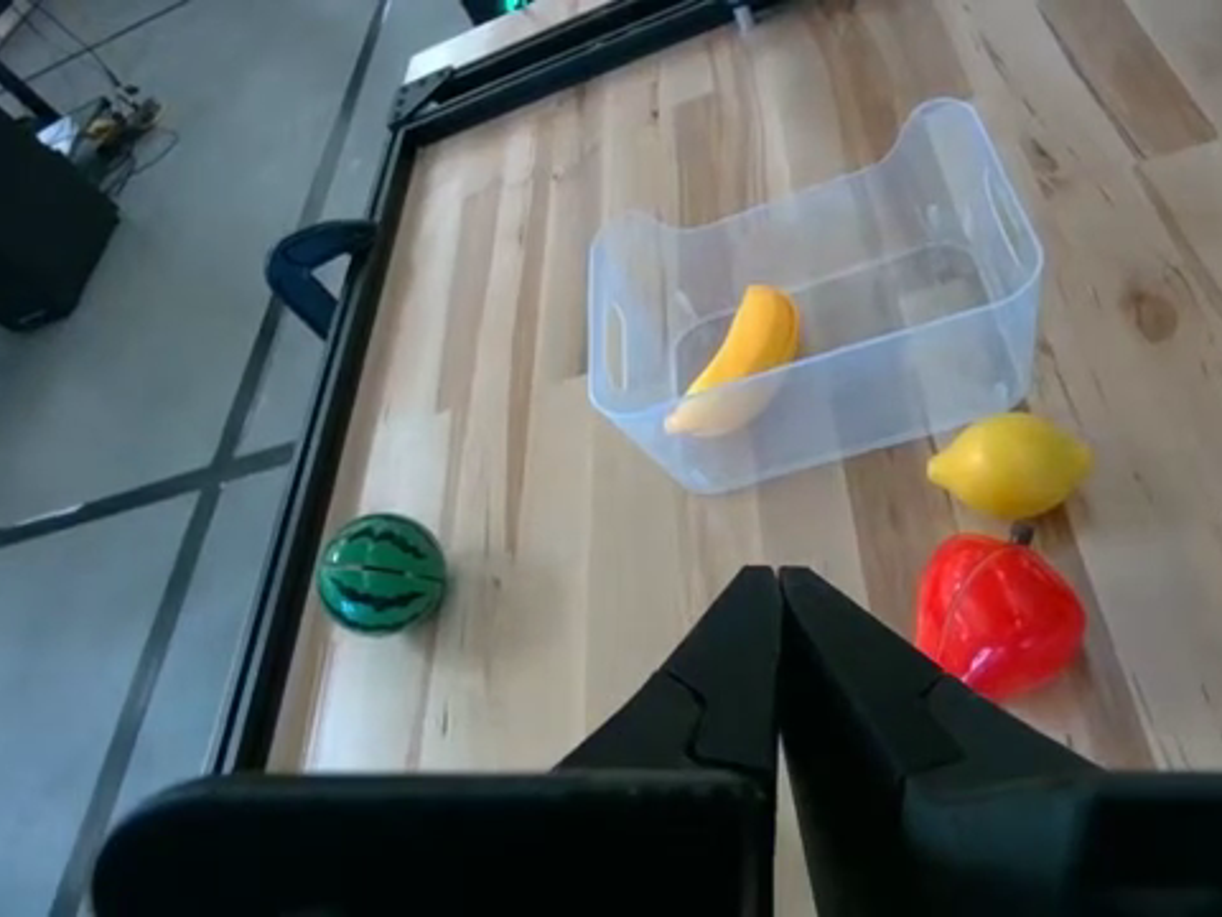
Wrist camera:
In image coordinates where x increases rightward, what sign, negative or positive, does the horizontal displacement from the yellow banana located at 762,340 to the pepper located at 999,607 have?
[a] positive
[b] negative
[a] positive

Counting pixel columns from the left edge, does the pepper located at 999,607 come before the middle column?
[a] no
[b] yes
[a] no

